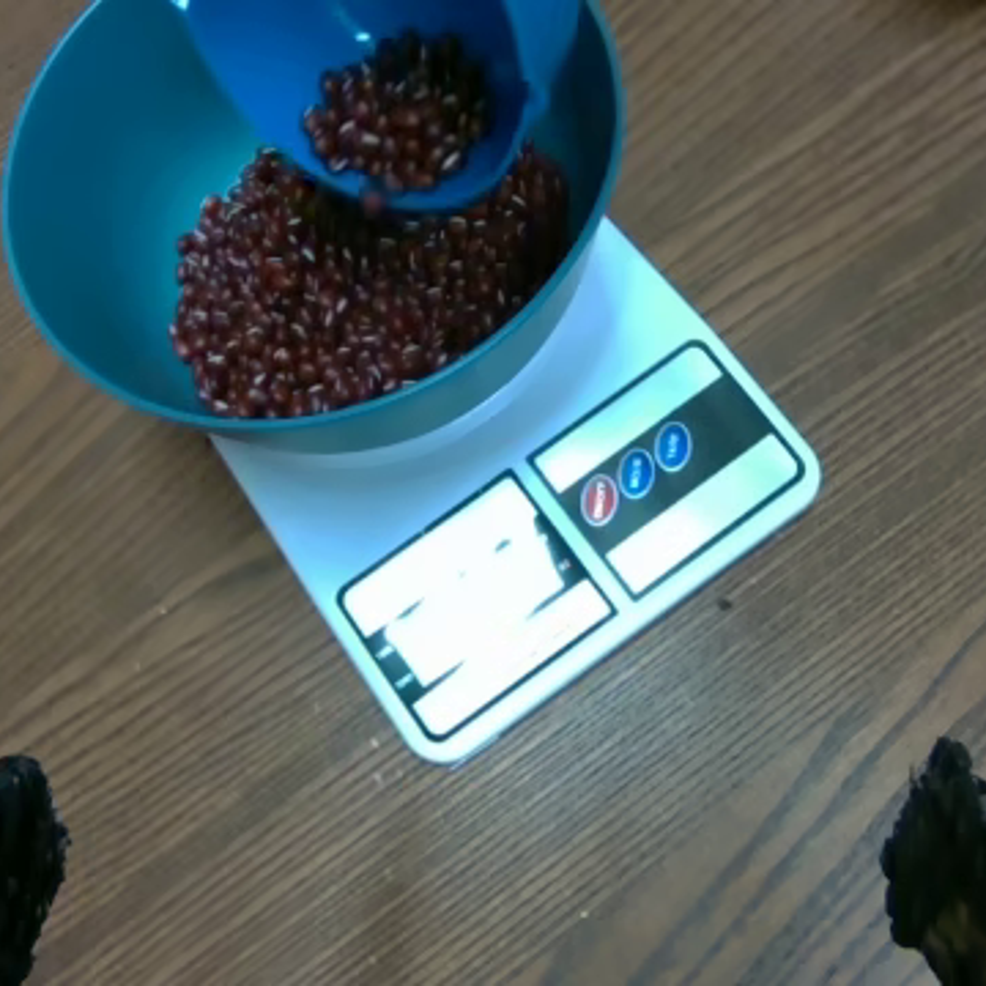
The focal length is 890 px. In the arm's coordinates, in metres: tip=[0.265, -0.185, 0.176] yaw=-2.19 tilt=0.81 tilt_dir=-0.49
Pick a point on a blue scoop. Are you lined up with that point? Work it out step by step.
Blue scoop: pixel (275, 42)
Where the gripper would land if lowered vertically: (570, 817)
Offset right in the picture ≈ -0.082 m
Offset up in the picture ≈ 0.223 m
Picture right, in the arm's axes = (cos(yaw), sin(yaw)) = (cos(-2.19), sin(-2.19)) = (-0.580, -0.814)
Picture up, in the arm's axes = (-sin(yaw), cos(yaw)) = (0.814, -0.580)
Move = offset right · picture right + offset up · picture up = -0.082 · (-0.580, -0.814) + 0.223 · (0.814, -0.580) = (0.229, -0.063) m
Target = tip + move = (0.265, -0.185) + (0.229, -0.063) = (0.494, -0.248) m
Length of the move = √(0.229² + (-0.063)²) = 0.238 m
Lined up (within 0.02 m)? 0.238 ≥ 0.02, so no
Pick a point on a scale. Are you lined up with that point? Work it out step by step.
Scale: pixel (494, 543)
Where the gripper would land if lowered vertically: (570, 817)
Offset right in the picture ≈ -0.021 m
Offset up in the picture ≈ 0.080 m
Picture right, in the arm's axes = (cos(yaw), sin(yaw)) = (cos(-2.19), sin(-2.19)) = (-0.580, -0.814)
Picture up, in the arm's axes = (-sin(yaw), cos(yaw)) = (0.814, -0.580)
Move = offset right · picture right + offset up · picture up = -0.021 · (-0.580, -0.814) + 0.080 · (0.814, -0.580) = (0.077, -0.029) m
Target = tip + move = (0.265, -0.185) + (0.077, -0.029) = (0.342, -0.214) m
Length of the move = √(0.077² + (-0.029)²) = 0.082 m
Lined up (within 0.02 m)? 0.082 ≥ 0.02, so no
